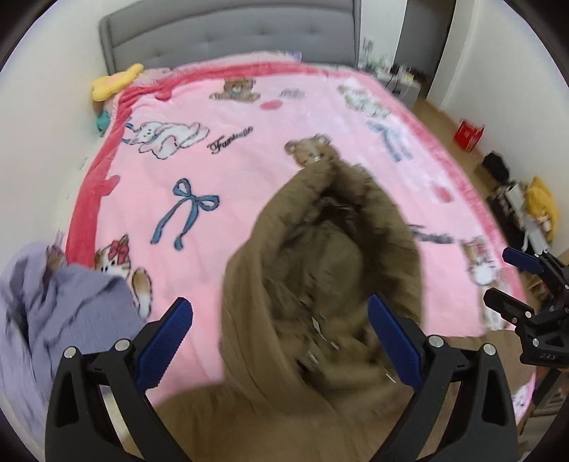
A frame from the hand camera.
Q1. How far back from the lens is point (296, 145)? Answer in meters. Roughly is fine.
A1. roughly 0.54 m

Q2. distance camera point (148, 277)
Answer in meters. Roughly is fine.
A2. roughly 0.36 m

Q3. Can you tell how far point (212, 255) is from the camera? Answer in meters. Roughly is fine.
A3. roughly 0.39 m

